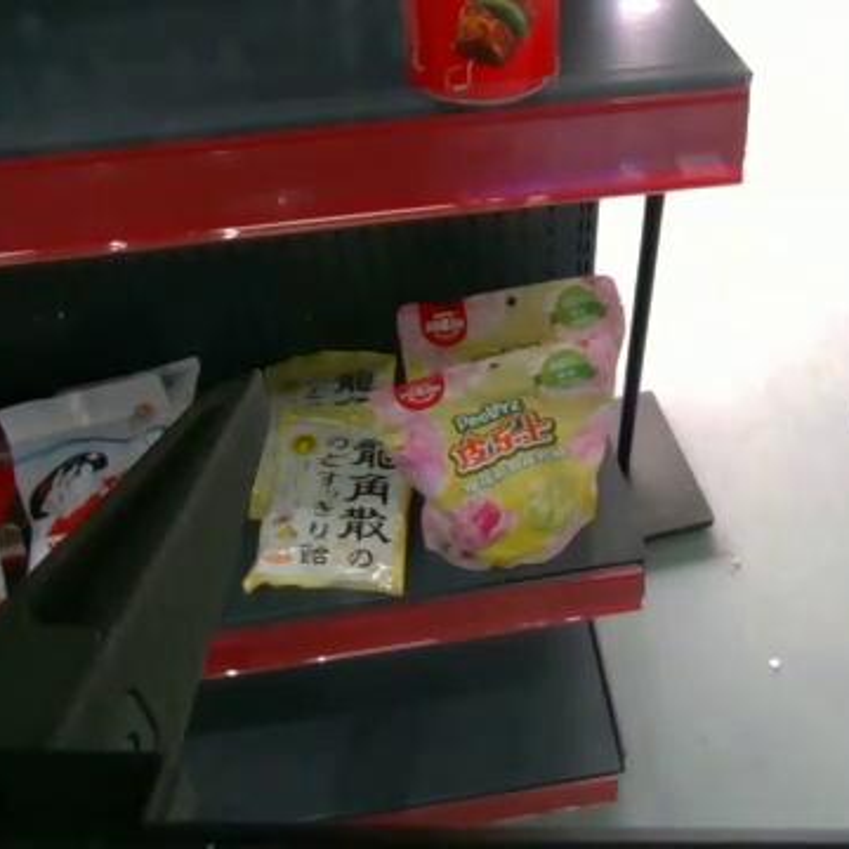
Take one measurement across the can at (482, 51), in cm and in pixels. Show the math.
True size ≈ 5.9 cm
Endpoints: (411, 51), (557, 51)
Apparent size = 557 − 411 = 146 px
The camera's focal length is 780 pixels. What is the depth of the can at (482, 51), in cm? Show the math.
Distance = focal length × true size / apparent size = 780 × 5.9 / 146 = 31.5 cm
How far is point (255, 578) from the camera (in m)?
0.64
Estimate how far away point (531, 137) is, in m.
0.32
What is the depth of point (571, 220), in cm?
74.4
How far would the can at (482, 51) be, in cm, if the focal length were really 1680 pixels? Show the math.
Distance = focal length × true size / apparent size = 1680 × 5.9 / 146 = 67.9 cm
